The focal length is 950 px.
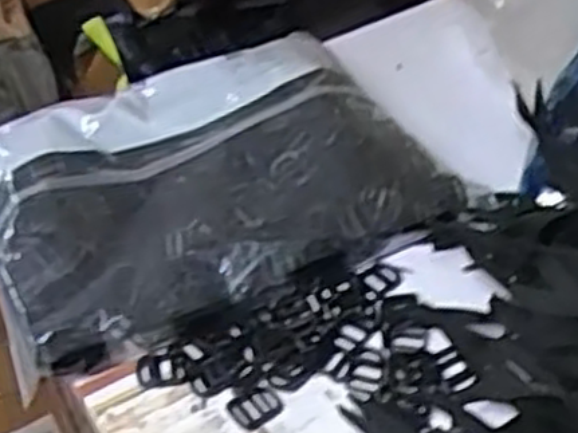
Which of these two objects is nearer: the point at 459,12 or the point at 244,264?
the point at 244,264

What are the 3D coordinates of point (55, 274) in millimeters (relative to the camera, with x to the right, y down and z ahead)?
(-165, 41, 678)

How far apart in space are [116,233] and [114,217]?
1.4cm

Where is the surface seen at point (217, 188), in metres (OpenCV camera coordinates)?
(-0.055, -0.022, 0.738)

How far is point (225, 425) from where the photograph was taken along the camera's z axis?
24.83 inches

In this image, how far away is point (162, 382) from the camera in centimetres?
65.4

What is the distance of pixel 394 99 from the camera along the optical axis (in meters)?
0.902

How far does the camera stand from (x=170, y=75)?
2.606ft

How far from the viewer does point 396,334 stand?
2.199 ft

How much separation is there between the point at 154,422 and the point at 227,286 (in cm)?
10.8

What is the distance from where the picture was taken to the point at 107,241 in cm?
70.5

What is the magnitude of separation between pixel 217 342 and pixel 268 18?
0.558 meters

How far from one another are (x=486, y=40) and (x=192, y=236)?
0.354 meters

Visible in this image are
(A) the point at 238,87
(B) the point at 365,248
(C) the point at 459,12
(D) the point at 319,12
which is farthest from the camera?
(D) the point at 319,12

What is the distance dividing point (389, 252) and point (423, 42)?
0.946 ft

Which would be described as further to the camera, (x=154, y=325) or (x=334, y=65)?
(x=334, y=65)

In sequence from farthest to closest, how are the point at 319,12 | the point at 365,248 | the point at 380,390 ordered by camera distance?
the point at 319,12, the point at 365,248, the point at 380,390

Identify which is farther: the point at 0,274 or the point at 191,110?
the point at 191,110

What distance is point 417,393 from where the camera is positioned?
0.636 meters

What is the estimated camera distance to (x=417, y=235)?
0.718 metres

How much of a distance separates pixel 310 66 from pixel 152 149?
0.150 metres

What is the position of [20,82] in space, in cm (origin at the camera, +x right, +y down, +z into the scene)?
(-36.7, -18.3, 131.9)

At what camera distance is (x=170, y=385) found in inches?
25.71
